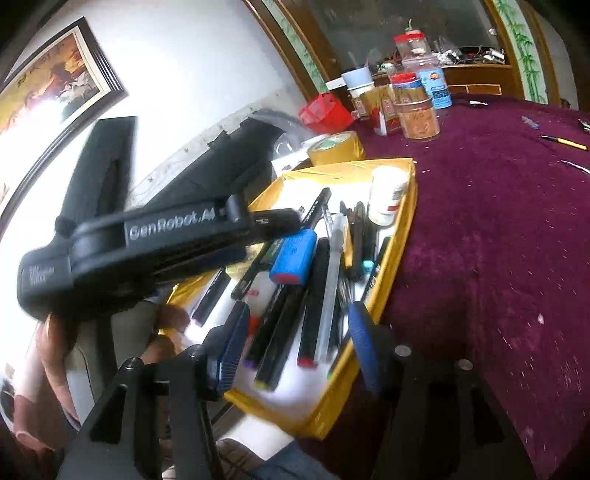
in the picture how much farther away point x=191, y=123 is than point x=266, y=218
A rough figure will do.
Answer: Approximately 1047 mm.
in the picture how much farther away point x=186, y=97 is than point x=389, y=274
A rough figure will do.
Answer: Approximately 936 mm.
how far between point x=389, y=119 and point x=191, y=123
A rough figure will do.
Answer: Approximately 1274 mm.
